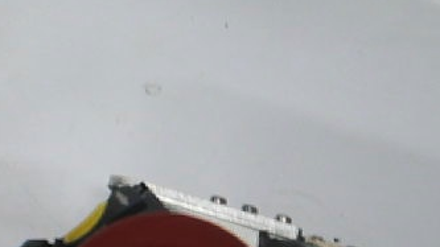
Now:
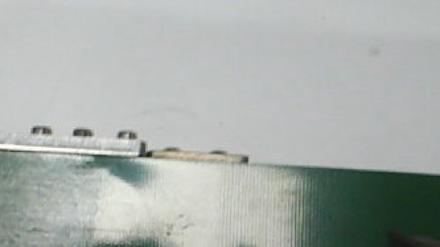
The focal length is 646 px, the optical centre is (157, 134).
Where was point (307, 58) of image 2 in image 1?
[423, 179]
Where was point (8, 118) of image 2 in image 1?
[170, 171]
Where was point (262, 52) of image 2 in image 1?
[386, 165]
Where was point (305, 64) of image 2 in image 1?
[421, 183]
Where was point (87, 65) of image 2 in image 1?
[241, 143]
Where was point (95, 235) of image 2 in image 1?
out of view
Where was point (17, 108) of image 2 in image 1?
[179, 166]
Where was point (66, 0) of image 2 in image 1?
[234, 87]
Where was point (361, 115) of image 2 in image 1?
out of view
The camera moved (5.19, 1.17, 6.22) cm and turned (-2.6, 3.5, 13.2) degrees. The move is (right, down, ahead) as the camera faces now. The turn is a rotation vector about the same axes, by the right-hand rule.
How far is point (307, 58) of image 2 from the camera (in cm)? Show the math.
Match in image 1: (423, 179)
Lens distortion: small
Without the rotation = (423, 179) rotated by (2.6, -3.5, -13.2) degrees = (378, 93)
Shift in x = 378 - 307 = 71 px
Pixels from centre = 378 - 157 = 221 px
Depth = (focal length × move right - pixels from centre × move ahead) / shift = (646 × 5.19 - 221 × 6.22) / 71 = (3352.74 - 1374.62) / 71 = 1978.12 / 71 = 27.9 cm
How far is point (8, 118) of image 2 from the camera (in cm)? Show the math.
Match in image 1: (170, 171)
Lens distortion: small
Without the rotation = (170, 171) rotated by (2.6, -3.5, -13.2) degrees = (136, 142)
Shift in x = 136 - 8 = 128 px
Pixels from centre = 136 - 157 = -21 px
Depth = (focal length × move right - pixels from centre × move ahead) / shift = (646 × 5.19 - (-21) × 6.22) / 128 = (3352.74 - (-130.62)) / 128 = 3483.36 / 128 = 27.2 cm
